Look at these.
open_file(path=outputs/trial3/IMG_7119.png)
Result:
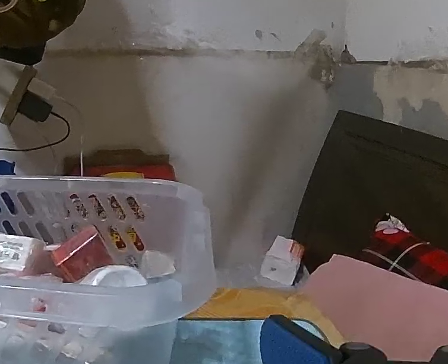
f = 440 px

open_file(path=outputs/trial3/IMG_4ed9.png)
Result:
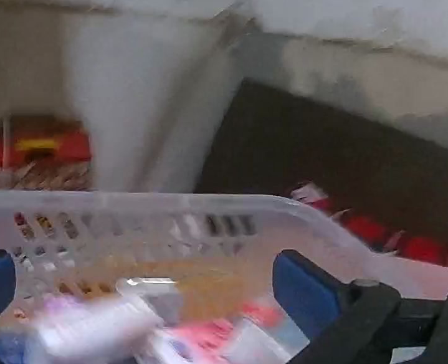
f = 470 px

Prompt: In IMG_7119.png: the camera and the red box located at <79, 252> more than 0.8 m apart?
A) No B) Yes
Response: A

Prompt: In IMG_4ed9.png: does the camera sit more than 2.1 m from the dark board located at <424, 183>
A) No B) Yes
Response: A

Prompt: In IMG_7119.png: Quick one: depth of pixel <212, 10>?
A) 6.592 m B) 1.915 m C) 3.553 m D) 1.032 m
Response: D

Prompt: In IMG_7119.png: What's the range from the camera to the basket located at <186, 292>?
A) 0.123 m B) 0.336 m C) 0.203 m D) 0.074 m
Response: C

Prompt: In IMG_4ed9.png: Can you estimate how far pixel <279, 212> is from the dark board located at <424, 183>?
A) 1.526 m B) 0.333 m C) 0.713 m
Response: C

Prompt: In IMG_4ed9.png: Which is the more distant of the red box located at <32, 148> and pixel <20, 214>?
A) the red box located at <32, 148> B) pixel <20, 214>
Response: A

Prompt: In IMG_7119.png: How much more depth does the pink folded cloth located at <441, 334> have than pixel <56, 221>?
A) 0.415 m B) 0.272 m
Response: B

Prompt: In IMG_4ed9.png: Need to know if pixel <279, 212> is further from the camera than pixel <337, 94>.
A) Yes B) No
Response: B

